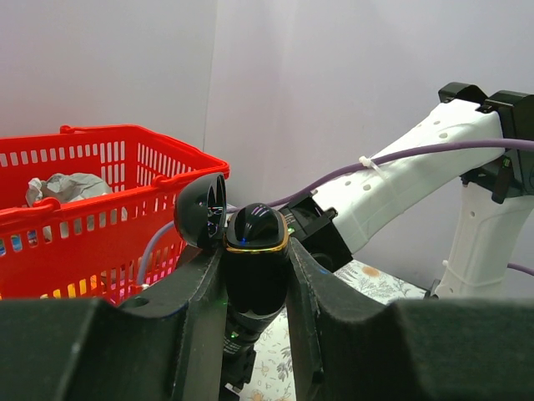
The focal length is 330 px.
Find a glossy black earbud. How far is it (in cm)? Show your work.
Location: (201, 202)
Edge pixels: (200, 177), (200, 247)
Size in the image = 247 − 177 = 70 px
Physical size ≈ 2.4 cm
Depth = focal length × physical size ÷ size in the image = 330 × 2.4 ÷ 70 = 11.3 cm
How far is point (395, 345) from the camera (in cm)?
3.2
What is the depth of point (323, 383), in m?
0.062
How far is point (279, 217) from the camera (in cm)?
11.9
